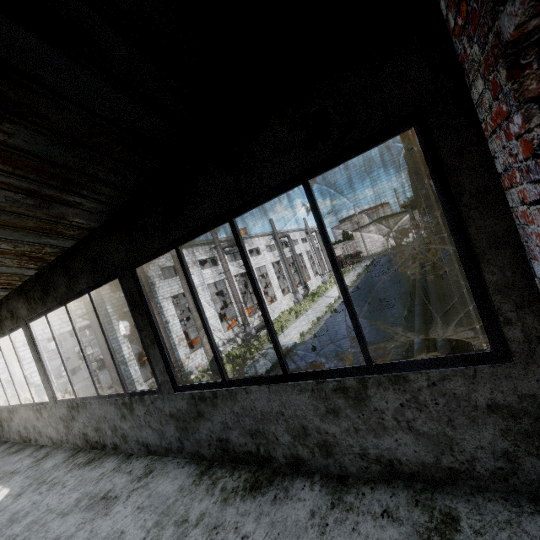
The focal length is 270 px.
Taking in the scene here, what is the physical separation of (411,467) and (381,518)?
383 millimetres

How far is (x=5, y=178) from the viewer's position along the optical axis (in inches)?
86.4

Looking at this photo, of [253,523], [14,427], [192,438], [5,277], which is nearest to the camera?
[253,523]

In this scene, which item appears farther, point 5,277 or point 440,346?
point 440,346

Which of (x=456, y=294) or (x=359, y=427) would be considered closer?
(x=359, y=427)

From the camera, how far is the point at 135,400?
3.44 metres

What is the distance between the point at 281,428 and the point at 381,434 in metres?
0.86

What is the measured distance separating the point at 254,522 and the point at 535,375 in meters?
2.14

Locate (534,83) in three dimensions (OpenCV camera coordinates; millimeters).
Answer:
(913, -642, 932)

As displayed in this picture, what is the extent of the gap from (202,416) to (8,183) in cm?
278

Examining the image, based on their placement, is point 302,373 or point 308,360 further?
point 308,360

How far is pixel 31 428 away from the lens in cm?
545

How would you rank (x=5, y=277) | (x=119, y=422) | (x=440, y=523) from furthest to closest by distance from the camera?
(x=5, y=277)
(x=119, y=422)
(x=440, y=523)

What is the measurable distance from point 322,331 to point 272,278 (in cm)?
1581

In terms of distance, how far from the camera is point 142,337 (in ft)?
10.3

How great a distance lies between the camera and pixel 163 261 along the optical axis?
23.0 meters

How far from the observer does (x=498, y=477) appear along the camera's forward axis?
5.44 ft

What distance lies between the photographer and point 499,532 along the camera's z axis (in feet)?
4.81

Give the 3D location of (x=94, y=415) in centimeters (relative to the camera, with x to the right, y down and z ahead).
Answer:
(-262, 218, 404)

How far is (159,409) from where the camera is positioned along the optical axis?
3230 mm

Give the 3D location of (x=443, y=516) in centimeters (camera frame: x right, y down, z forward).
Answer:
(105, 150, 164)

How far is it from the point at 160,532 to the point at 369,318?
2095cm

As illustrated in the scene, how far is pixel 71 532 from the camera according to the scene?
263 cm
